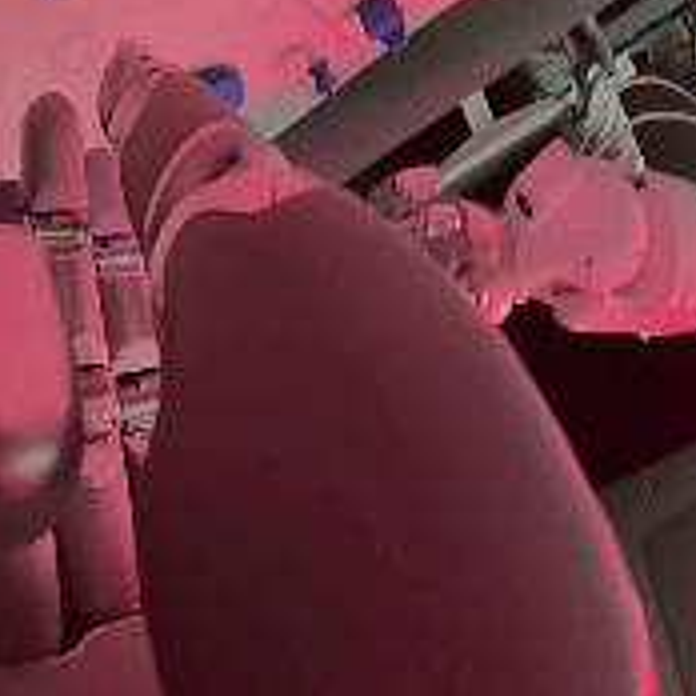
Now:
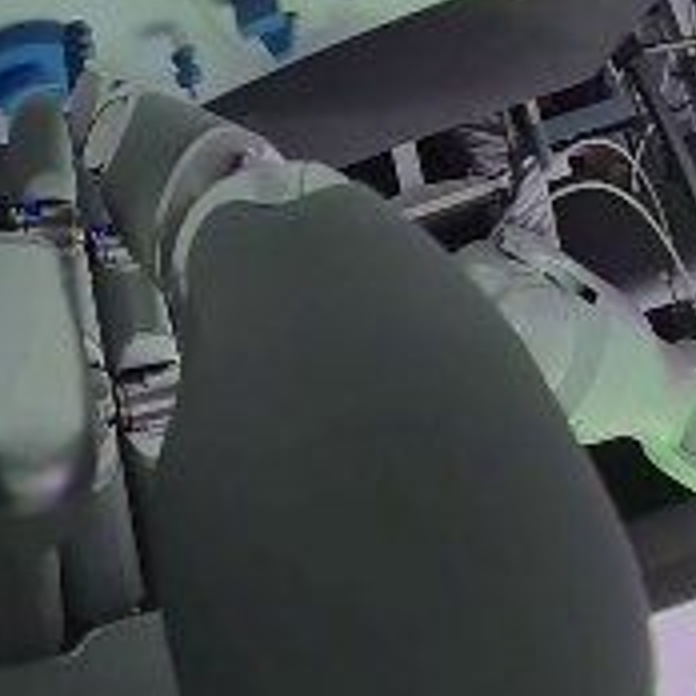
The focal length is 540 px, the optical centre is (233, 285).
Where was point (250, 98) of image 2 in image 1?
[363, 84]
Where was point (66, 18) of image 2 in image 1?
[224, 60]
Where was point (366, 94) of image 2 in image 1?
[453, 55]
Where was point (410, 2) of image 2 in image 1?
out of view
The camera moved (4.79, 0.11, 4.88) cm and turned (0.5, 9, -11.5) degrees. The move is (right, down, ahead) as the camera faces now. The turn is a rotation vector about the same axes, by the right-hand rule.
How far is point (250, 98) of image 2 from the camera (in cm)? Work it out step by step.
Same point in image 1: (363, 84)
Lens distortion: too large to triangulate
Estimated depth ≈ 38.8 cm
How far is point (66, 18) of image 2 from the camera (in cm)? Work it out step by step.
Same point in image 1: (224, 60)
Lens distortion: too large to triangulate
Estimated depth ≈ 23.1 cm
